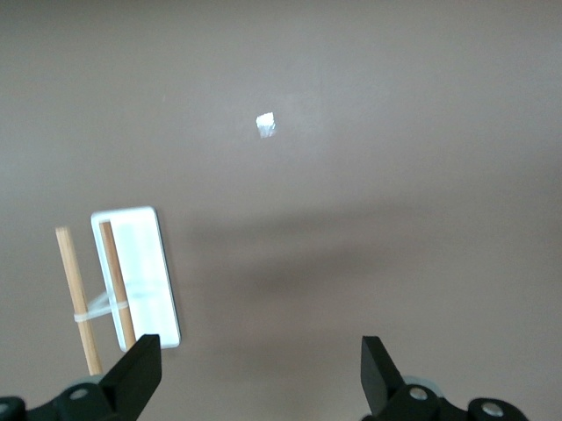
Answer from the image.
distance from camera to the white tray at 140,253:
55.3 centimetres
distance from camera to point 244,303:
56.5 centimetres
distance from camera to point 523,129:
50.3 centimetres
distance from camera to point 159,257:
55.3 centimetres
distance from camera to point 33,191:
54.2 centimetres
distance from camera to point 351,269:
54.9 centimetres
